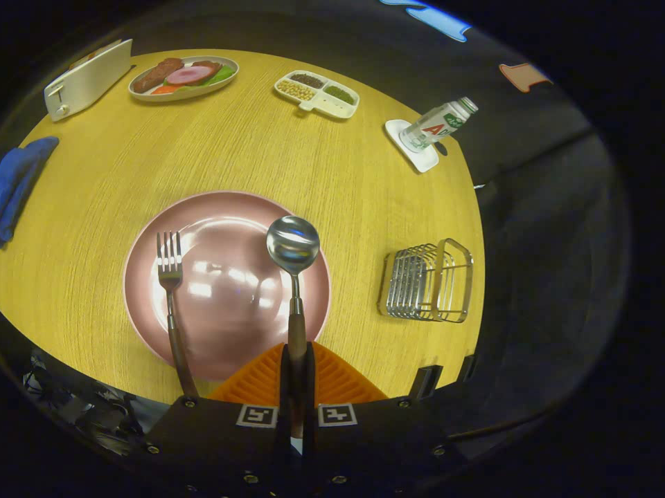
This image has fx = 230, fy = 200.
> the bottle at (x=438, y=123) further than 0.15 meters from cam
yes
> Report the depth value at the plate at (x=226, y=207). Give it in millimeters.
213
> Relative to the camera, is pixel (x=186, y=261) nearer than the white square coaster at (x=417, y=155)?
yes
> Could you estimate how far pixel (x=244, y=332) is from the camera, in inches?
8.1
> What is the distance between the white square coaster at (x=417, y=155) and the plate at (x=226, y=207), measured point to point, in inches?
16.7
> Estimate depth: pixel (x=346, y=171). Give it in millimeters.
335
